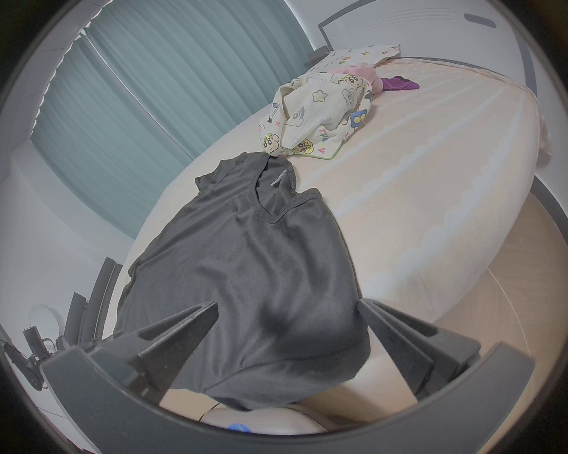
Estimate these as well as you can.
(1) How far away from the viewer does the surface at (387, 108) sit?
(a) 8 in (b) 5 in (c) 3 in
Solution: (a) 8 in
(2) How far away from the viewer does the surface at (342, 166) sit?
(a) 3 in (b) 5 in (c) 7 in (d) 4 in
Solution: (c) 7 in
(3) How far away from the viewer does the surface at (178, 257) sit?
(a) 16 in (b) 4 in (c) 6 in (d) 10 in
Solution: (d) 10 in
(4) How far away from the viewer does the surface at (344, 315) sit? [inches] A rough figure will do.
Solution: 3 in
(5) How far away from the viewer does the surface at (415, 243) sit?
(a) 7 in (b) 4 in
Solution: (b) 4 in
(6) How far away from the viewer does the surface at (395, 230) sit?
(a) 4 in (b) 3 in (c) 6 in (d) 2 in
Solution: (a) 4 in
